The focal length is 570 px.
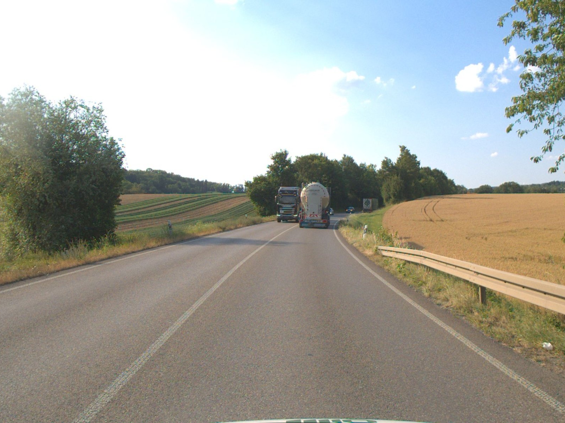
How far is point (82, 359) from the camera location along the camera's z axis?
5878 millimetres

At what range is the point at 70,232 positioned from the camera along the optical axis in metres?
29.4

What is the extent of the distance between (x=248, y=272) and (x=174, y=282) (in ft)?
8.73

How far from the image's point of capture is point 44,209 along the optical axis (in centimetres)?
3041

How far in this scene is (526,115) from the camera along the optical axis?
11.8 meters

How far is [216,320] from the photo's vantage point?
7.91 meters

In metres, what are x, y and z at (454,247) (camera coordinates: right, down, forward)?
(13.57, 2.70, 44.66)

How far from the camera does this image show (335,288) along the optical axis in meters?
11.6

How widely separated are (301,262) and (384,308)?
8157 millimetres

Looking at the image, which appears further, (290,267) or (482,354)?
(290,267)

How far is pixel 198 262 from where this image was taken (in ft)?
55.7

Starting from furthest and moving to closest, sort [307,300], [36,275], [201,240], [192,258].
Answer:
[201,240] → [192,258] → [36,275] → [307,300]

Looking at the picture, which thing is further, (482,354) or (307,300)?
(307,300)

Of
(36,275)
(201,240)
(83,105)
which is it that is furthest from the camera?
(83,105)

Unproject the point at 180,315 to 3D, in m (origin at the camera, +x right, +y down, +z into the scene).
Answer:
(-1.45, 1.43, 8.24)

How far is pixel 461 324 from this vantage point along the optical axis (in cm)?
807

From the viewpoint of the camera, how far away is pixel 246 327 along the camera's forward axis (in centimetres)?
750

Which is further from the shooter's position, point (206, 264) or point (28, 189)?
point (28, 189)

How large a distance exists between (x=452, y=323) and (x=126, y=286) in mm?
6526

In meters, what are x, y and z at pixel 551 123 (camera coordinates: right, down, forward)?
(5.80, -1.80, 12.09)

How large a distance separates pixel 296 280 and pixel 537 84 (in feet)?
20.4

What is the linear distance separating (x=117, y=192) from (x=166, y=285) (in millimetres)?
20403

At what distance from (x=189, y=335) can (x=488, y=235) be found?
5131cm
